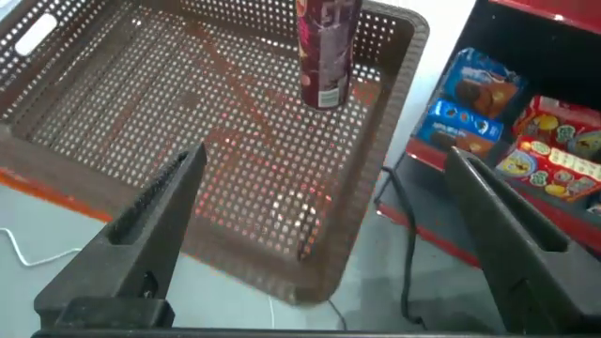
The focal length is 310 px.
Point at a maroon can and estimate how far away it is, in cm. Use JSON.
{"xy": [326, 17], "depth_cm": 26.5}
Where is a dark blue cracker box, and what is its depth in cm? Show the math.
Position in the image: (454, 127)
Endpoints: (425, 117), (493, 145)
Size in pixels = √((493 - 425)² + (145 - 117)²) = 74 px
True size ≈ 13.6 cm
Depth = focal length · true size / size in pixels = 310 · 13.6 / 74 = 57.0 cm
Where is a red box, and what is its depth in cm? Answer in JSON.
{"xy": [539, 164], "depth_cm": 57.8}
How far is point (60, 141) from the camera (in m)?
0.420
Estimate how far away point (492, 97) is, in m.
0.657
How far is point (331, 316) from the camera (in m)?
1.070
